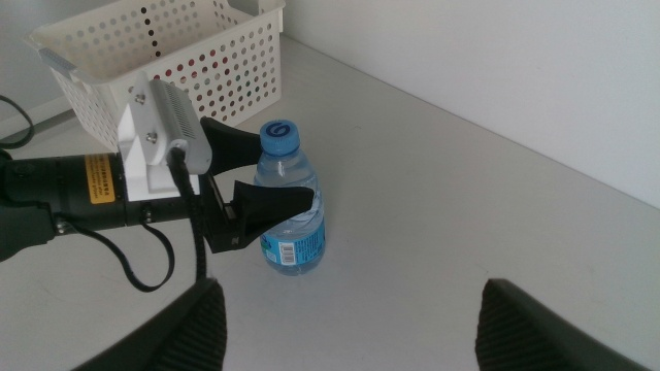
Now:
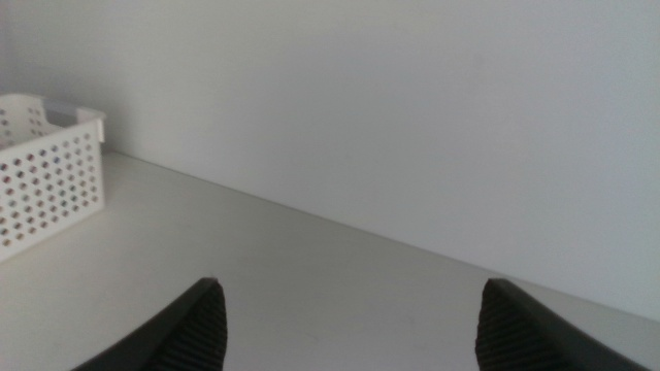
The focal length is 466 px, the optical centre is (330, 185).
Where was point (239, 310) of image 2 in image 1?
[409, 221]
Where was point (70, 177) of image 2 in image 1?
[254, 68]
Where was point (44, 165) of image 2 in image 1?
[234, 56]
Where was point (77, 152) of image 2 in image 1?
[261, 42]
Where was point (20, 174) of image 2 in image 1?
[214, 65]
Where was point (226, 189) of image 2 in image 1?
[395, 87]
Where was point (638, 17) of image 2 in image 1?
out of view
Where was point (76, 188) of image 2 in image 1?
[259, 79]
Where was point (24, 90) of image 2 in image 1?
out of view
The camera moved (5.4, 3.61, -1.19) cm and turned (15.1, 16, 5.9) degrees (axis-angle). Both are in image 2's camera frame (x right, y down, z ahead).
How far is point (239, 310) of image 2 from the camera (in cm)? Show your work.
In image 1: (409, 221)
Lens distortion: small
Corrected for the turn = (409, 221) rotated by (-15.1, -16, -5.9) degrees = (288, 348)
Parallax in x = 288 - 239 = 49 px
Pixels from centre = 288 - 330 = -42 px
Depth = (focal length * move right - pixels from centre * move ahead) / parallax = (466 * 5.4 - (-42) * (-1.19)) / 49 = (2516.4 - 49.98) / 49 = 2466.42 / 49 = 50.3 cm
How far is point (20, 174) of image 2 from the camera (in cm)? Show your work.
In image 1: (214, 65)
Lens distortion: small
Corrected for the turn = (214, 65) rotated by (-15.1, -16, -5.9) degrees = (60, 205)
Parallax in x = 60 - 20 = 40 px
Pixels from centre = 60 - 330 = -270 px
Depth = (focal length * move right - pixels from centre * move ahead) / parallax = (466 * 5.4 - (-270) * (-1.19)) / 40 = (2516.4 - 321.3) / 40 = 2195.1 / 40 = 54.9 cm
